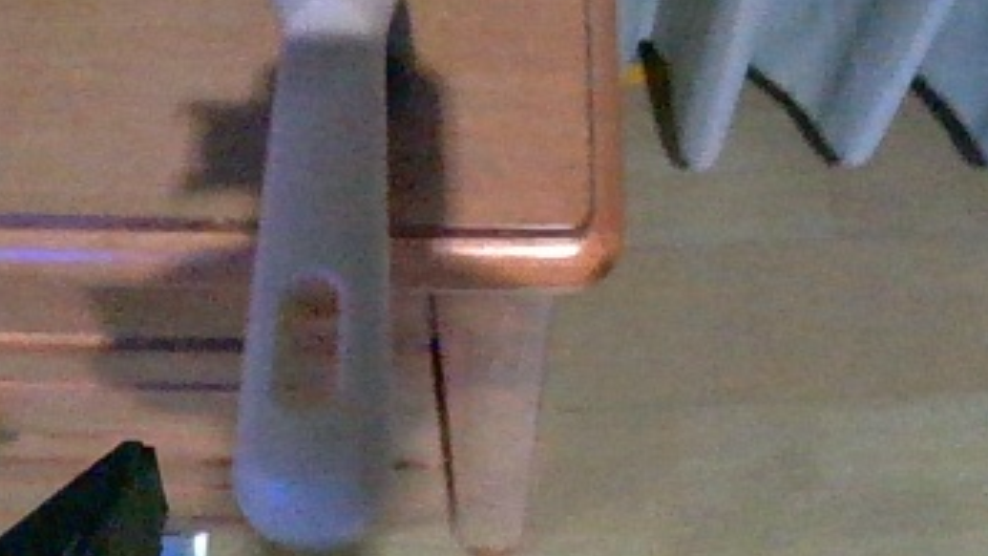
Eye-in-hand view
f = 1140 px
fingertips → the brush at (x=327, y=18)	18.4 centimeters
